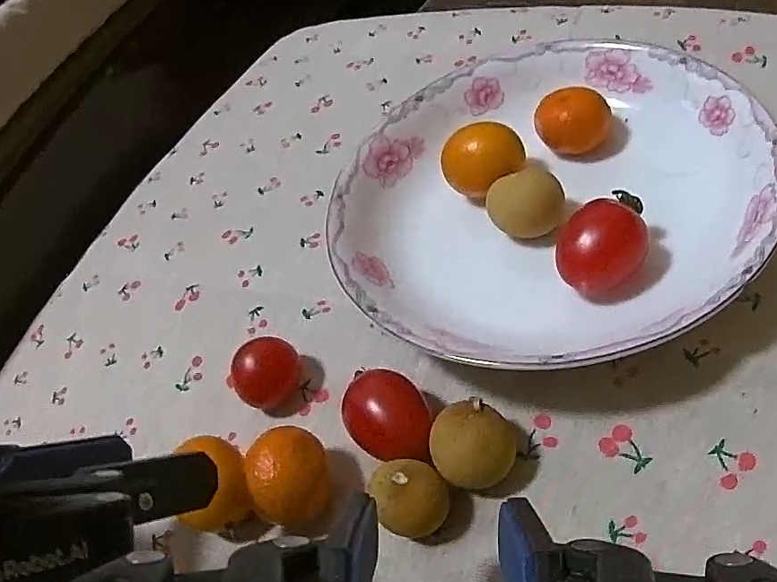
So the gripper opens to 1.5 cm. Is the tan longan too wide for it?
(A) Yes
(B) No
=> (A) Yes
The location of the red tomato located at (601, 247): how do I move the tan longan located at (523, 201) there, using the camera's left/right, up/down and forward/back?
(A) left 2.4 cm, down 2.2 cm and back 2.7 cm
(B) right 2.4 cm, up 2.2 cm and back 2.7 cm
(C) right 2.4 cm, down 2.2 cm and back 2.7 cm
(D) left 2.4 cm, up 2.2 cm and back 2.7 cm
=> (C) right 2.4 cm, down 2.2 cm and back 2.7 cm
